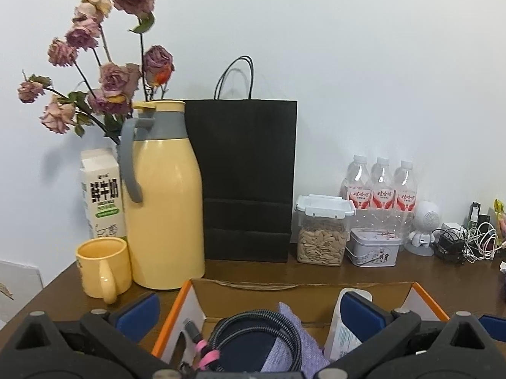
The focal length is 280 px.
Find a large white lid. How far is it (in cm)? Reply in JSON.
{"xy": [323, 206], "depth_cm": 54.3}
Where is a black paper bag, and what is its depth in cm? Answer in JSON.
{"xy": [243, 141], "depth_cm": 52.2}
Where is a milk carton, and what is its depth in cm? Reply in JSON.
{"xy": [101, 185], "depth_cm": 48.9}
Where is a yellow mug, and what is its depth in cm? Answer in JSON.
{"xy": [103, 261], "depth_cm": 39.0}
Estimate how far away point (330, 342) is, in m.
0.291
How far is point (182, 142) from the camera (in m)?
0.426
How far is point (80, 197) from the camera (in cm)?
67.7
